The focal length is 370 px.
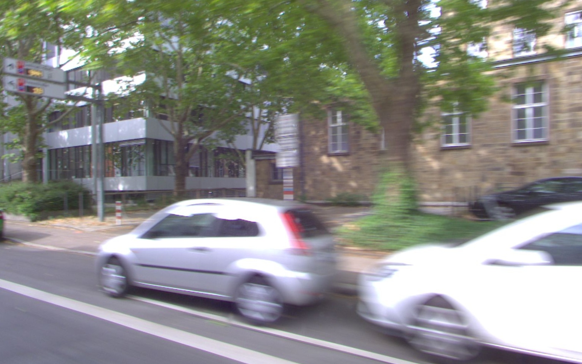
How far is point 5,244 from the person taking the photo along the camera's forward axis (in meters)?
11.0

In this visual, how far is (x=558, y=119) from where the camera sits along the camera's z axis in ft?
61.5

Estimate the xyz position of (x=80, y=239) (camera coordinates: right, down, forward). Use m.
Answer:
(-6.58, 1.74, 11.44)

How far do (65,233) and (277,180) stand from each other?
54.2 ft

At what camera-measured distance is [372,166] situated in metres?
23.7

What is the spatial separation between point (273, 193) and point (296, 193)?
196 centimetres

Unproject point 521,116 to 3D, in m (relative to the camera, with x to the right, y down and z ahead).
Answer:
(12.16, -3.31, 19.74)

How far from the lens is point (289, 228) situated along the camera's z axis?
4.42 m

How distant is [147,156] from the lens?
3141cm

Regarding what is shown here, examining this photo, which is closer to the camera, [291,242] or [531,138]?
[291,242]

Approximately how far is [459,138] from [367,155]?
542cm

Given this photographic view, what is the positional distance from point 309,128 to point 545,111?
44.5 ft

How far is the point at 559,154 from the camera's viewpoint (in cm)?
1873

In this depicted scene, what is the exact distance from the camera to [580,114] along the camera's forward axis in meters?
18.3

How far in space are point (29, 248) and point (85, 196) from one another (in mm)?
7511

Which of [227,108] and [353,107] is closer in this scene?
[353,107]

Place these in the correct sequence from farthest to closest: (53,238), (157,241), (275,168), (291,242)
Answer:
(275,168), (53,238), (157,241), (291,242)

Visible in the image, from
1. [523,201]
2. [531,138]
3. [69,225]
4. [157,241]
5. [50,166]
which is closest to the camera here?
[157,241]

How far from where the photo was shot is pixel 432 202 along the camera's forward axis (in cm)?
2182

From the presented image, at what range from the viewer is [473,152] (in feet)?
68.0

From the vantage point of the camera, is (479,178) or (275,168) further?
(275,168)

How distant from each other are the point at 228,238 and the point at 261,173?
2364 centimetres

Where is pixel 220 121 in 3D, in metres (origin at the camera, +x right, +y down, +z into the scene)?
(-4.93, -4.06, 25.80)
